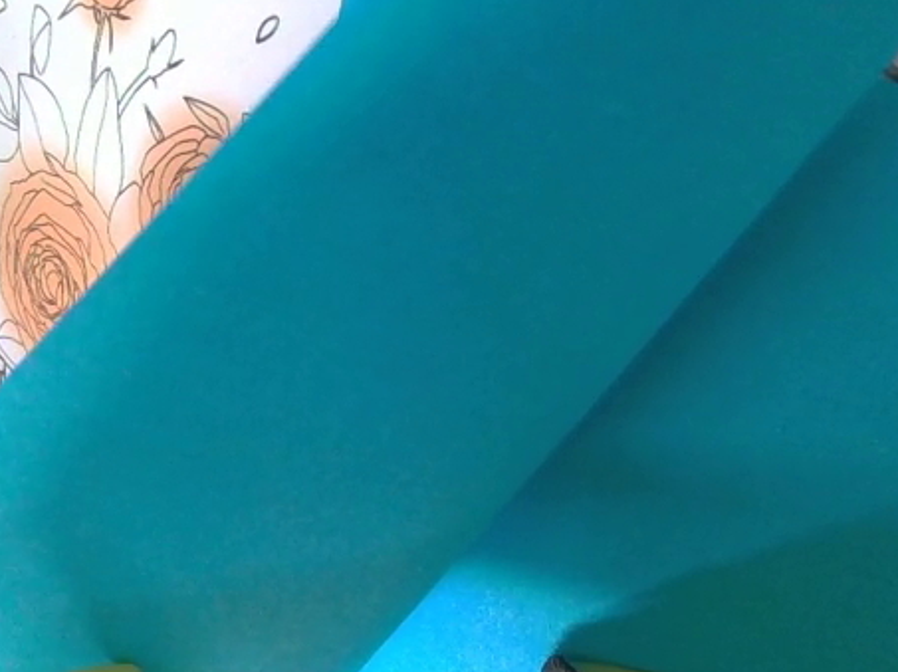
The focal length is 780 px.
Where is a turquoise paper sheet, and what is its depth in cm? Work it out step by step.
Position in the image: (302, 395)
Edges: (235, 140), (564, 435)
Span in the image = √((564 - 235)² + (435 - 140)²) = 442 px
Physical span ≈ 4.0 cm
Distance from the camera = focal length × physical span / span in the image = 780 × 4.0 / 442 = 7.1 cm
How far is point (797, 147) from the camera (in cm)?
6.0
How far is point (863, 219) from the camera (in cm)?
6.1
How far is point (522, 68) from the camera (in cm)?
6.0
